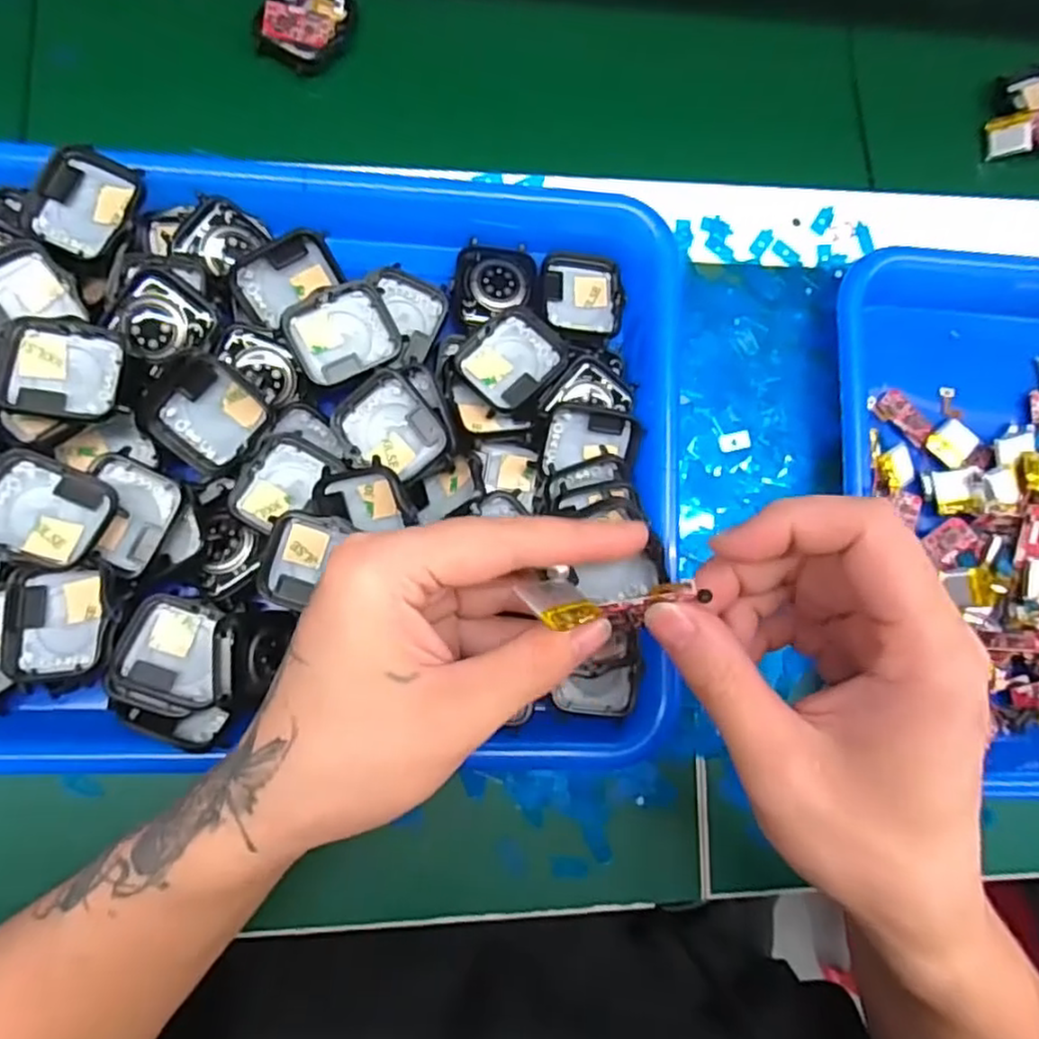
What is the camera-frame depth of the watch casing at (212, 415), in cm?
27.3
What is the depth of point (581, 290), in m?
0.31
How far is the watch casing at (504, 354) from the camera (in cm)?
30.1
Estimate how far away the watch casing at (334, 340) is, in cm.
29.1
